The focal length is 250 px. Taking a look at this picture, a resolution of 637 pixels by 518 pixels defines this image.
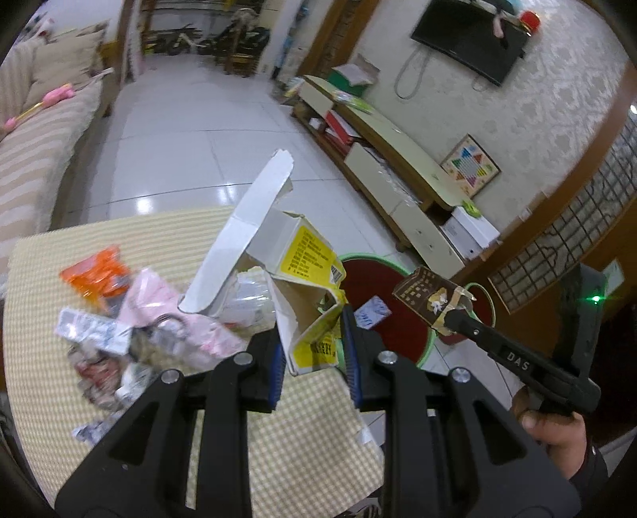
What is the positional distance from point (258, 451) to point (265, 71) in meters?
3.30

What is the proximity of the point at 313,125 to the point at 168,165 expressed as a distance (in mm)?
1078

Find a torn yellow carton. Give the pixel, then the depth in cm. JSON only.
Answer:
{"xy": [307, 295], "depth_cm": 10.6}

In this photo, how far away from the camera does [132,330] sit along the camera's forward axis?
199mm

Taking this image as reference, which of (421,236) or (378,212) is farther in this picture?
(378,212)

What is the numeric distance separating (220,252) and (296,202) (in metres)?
1.13

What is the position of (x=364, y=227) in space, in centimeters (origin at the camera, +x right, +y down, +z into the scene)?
(24.5, -11.7, 127.9)

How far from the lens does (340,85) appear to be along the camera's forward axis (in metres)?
1.59

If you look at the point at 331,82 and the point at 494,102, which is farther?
the point at 331,82

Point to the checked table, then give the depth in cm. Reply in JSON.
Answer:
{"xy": [311, 430], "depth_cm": 24.6}

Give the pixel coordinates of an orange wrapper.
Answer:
(98, 271)

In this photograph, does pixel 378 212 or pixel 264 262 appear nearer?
pixel 264 262

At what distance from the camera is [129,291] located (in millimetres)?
209

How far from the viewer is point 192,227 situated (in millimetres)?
363

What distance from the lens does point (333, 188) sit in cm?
138.6

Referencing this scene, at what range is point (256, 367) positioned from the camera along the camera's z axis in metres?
0.07

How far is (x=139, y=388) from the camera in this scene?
0.559ft

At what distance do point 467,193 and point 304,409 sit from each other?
140.4cm

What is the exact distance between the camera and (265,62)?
7.403 feet

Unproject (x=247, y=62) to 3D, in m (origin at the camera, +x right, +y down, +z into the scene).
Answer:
(-0.826, -2.180, 2.146)
